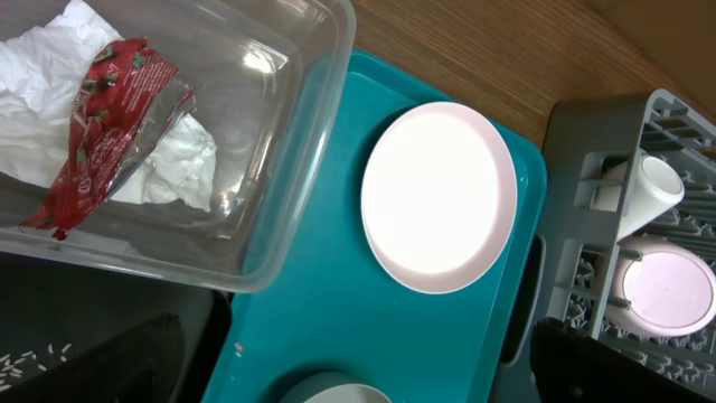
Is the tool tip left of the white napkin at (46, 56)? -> Nope
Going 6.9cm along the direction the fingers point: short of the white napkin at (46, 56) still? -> Yep
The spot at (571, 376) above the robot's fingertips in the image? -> Nope
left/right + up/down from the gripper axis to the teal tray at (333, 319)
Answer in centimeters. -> Left: 2.4cm, down: 17.6cm
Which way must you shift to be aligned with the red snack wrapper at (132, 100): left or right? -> Left
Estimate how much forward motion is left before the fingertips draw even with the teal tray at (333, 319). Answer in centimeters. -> 18.7cm
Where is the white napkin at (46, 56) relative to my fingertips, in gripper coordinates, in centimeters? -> Left: 18.8cm, up: 5.6cm, forward: 16.1cm
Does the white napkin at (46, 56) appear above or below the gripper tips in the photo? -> Above
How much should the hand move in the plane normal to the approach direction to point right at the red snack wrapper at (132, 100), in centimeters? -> Left: 13.3cm, up: 3.3cm
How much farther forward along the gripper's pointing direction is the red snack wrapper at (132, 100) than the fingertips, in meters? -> 0.146m
